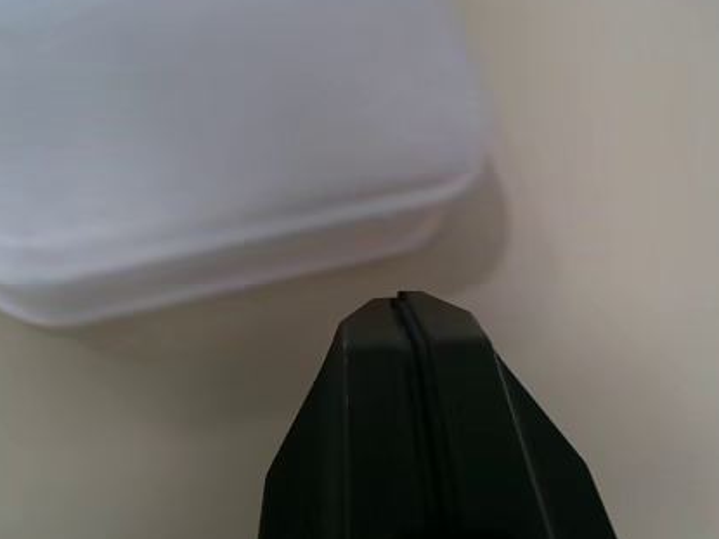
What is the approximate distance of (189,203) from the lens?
0.287 feet

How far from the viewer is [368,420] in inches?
2.55

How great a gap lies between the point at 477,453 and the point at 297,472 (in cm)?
1.7

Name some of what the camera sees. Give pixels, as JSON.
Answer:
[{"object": "white box", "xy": [174, 64]}]

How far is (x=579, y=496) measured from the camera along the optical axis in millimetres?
62

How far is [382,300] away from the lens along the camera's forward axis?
0.09m

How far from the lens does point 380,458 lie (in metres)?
0.06

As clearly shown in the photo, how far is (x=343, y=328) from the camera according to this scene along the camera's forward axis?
0.08m

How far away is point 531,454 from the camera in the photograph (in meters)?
0.06

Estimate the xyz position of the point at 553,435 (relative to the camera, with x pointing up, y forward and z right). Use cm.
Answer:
(-1.6, 6.7, 1.9)

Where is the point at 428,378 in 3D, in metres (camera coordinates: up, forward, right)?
(-0.011, 0.068, 0.007)

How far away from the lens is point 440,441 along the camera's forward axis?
0.06m
